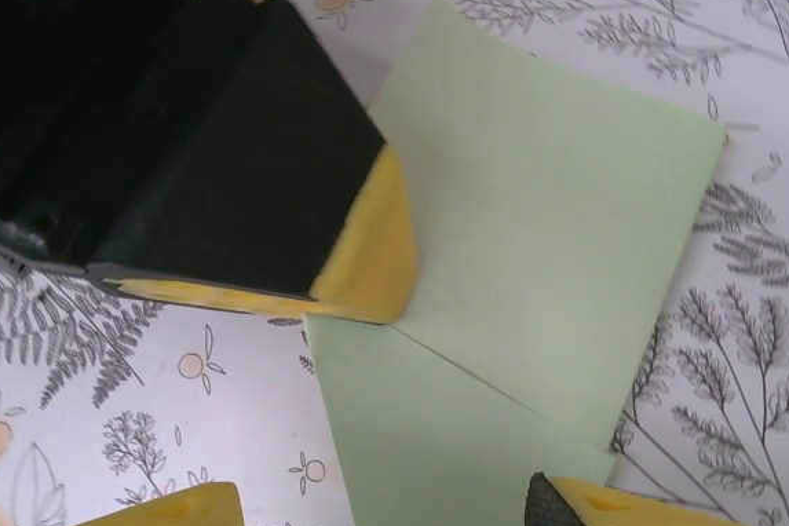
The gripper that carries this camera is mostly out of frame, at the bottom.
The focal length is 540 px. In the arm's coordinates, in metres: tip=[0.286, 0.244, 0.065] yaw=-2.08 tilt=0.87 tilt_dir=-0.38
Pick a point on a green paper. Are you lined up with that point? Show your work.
Green paper: pixel (439, 452)
Where the gripper would land if lowered vertically: (416, 515)
Gap right in the picture ≈ 0.007 m
Gap up in the picture ≈ 0.016 m
Picture right, in the arm's axes = (cos(yaw), sin(yaw)) = (cos(-2.08), sin(-2.08)) = (-0.487, -0.873)
Picture up, in the arm's axes = (-sin(yaw), cos(yaw)) = (0.873, -0.487)
Move = gap right * picture right + gap up * picture up = 0.007 * (-0.487, -0.873) + 0.016 * (0.873, -0.487) = (0.011, -0.014) m
Target = tip + move = (0.286, 0.244) + (0.011, -0.014) = (0.297, 0.230) m
Distance to move = sqrt(0.011^2 + (-0.014)^2) = 0.018 m
Lined up (within 0.02 m)? 0.018 < 0.02, so yes
